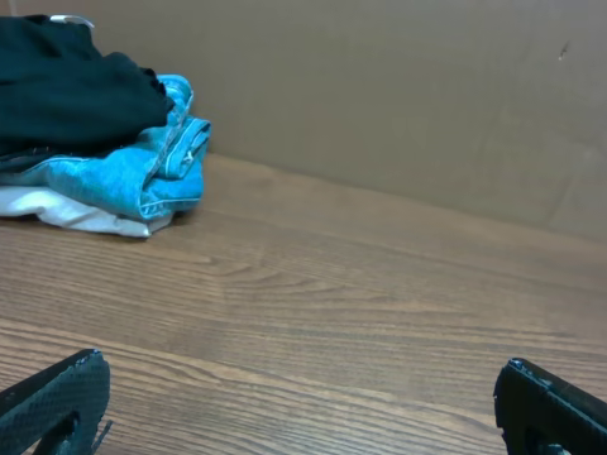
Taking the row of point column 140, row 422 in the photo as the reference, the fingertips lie above it.
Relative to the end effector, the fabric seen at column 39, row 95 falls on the left.
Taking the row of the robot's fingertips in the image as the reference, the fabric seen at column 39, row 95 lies above it.
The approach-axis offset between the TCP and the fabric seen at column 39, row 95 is 29.2 centimetres.
